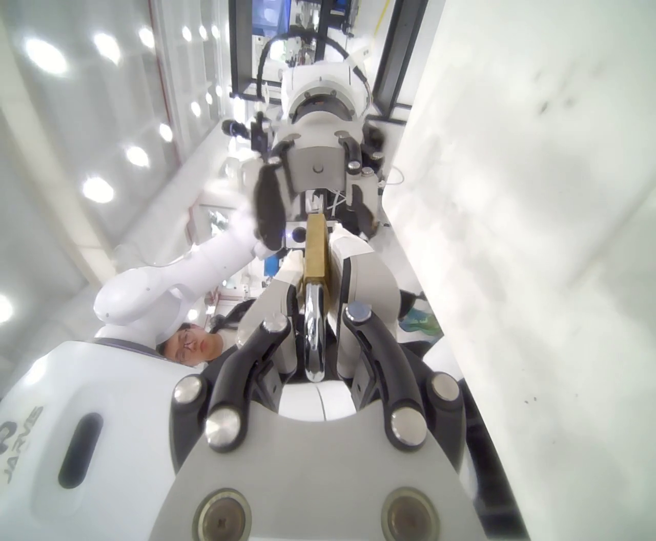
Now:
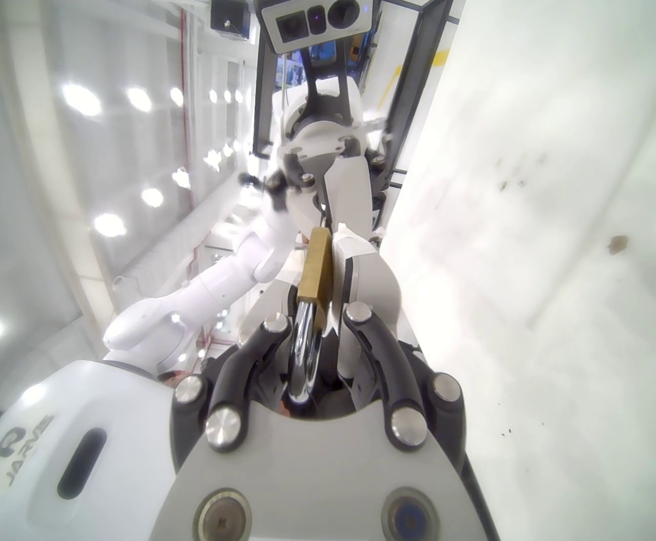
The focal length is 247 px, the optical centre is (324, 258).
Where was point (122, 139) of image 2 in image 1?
[95, 95]
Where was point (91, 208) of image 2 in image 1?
[76, 175]
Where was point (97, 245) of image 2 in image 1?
[90, 213]
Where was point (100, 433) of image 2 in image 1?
[96, 417]
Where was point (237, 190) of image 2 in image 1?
[225, 141]
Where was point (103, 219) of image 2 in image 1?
[91, 185]
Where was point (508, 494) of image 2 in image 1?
[531, 463]
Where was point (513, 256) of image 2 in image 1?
[554, 199]
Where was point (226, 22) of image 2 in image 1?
out of view
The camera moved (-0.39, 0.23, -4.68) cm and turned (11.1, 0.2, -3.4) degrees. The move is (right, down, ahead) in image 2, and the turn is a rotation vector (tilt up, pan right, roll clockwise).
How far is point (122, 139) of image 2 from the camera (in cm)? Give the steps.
Same point in image 1: (95, 95)
Lens distortion: too large to triangulate
Estimated depth ~ 341.3 cm
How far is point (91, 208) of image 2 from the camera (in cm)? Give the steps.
Same point in image 1: (76, 175)
Lens distortion: too large to triangulate
Estimated depth ~ 317.0 cm
